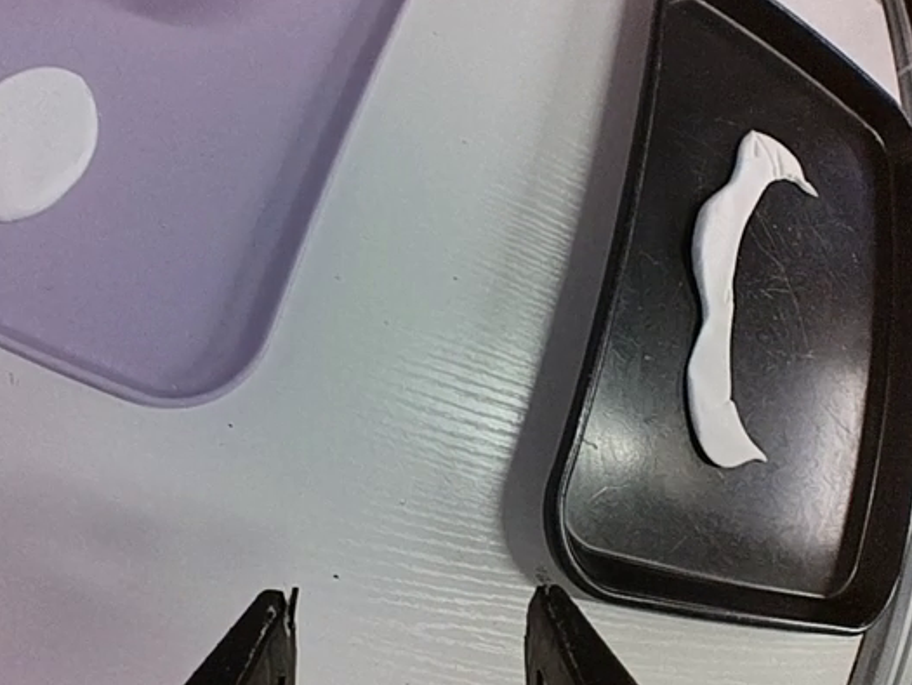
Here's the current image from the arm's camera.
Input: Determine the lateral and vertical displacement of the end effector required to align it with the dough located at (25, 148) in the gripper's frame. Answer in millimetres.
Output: Left 154 millimetres; up 63 millimetres
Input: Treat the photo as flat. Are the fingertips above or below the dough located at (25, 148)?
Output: Below
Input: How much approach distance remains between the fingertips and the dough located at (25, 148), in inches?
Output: 5.6 inches
